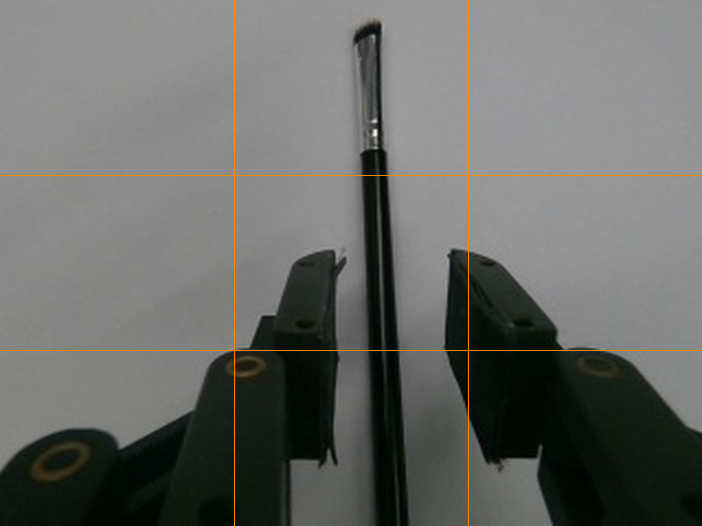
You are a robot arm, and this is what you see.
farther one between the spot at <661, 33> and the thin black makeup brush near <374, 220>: The spot at <661, 33>.
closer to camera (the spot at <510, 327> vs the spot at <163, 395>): The spot at <510, 327>.
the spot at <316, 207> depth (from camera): 14 cm.
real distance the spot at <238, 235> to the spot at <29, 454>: 8 cm.
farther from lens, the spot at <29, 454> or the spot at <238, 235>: The spot at <238, 235>.
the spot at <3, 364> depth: 12 cm.
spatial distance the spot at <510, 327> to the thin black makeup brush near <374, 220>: 7 cm.
